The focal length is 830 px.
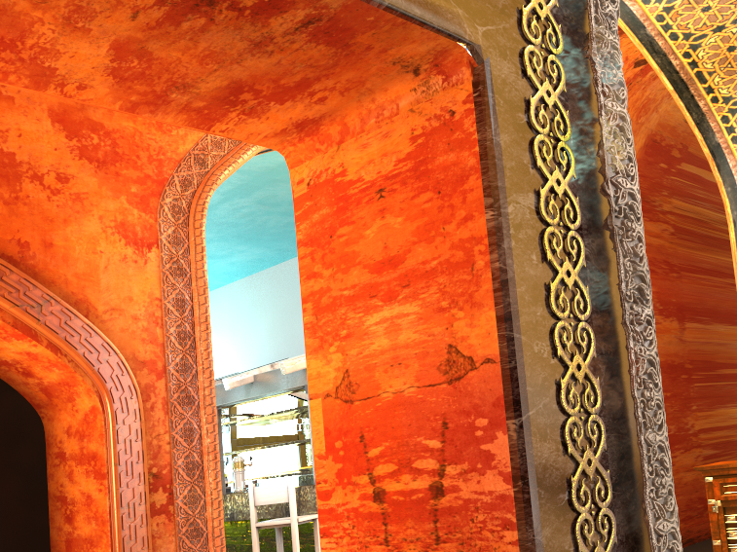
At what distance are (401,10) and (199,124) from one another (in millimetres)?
1060

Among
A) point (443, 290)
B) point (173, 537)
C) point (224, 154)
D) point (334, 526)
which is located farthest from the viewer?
point (224, 154)

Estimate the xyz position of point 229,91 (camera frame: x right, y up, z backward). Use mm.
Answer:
(-486, 641, -3155)

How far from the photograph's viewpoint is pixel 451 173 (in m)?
2.97

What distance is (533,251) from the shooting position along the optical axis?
2867mm

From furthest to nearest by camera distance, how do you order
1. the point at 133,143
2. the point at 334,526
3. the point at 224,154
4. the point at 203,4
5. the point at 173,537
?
the point at 224,154
the point at 133,143
the point at 173,537
the point at 334,526
the point at 203,4

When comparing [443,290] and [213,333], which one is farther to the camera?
[213,333]

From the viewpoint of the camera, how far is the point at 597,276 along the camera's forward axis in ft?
10.2

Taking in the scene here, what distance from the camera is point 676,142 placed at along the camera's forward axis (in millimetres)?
10004

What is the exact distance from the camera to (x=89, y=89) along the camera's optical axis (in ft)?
10.2

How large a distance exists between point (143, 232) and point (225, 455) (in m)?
7.59

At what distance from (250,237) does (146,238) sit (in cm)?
557

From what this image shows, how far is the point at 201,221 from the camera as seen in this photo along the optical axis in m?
5.75

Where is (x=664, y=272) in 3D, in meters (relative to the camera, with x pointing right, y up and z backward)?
(3.60, 0.08, -9.82)

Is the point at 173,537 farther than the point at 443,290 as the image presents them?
Yes

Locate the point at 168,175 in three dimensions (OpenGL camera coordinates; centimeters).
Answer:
(-127, 63, -579)

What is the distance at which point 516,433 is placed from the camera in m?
2.64

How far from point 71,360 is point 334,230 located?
235 cm

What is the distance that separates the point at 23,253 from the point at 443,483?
3208 millimetres

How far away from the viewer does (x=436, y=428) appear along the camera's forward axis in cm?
292

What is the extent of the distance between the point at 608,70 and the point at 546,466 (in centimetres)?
159

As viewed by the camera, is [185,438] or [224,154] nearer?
[185,438]

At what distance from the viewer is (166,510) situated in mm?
5221
